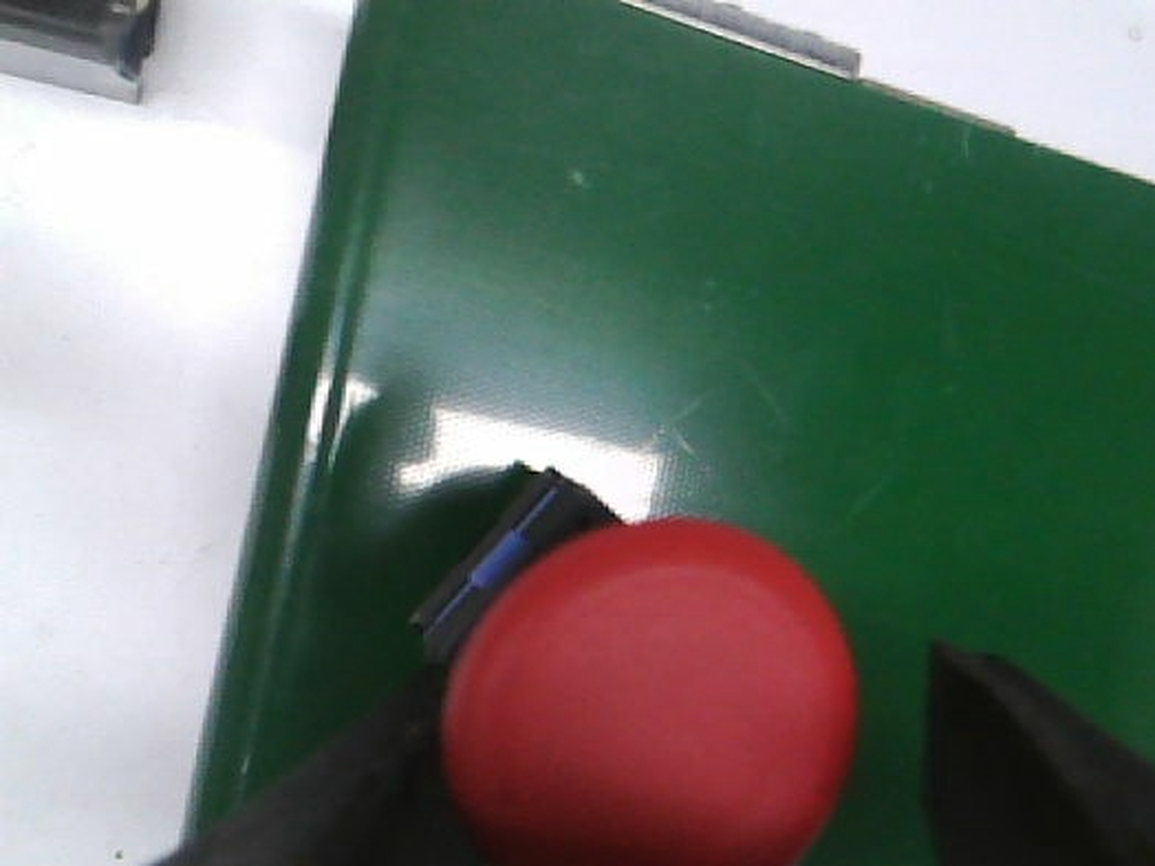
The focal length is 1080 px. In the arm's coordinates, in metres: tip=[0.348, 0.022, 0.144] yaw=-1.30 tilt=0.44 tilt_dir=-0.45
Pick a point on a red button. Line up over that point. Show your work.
Red button: at (653, 695)
Going straight down, the gripper lands at: (703, 793)
Offset right in the image ≈ -0.011 m
Offset up in the image ≈ 0.016 m
Image right, in the arm's axes = (cos(yaw), sin(yaw)) = (cos(-1.30), sin(-1.30)) = (0.267, -0.964)
Image up, in the arm's axes = (-sin(yaw), cos(yaw)) = (0.964, 0.267)
Move = offset right × image right + offset up × image up = -0.011 × (0.267, -0.964) + 0.016 × (0.964, 0.267) = (0.012, 0.015) m
Goal = tip + move = (0.348, 0.022) + (0.012, 0.015) = (0.360, 0.037) m
Length of the move = √(0.012² + 0.015²) = 0.019 m
Lined up before the move (within 0.02 m)? 0.019 < 0.02, so yes
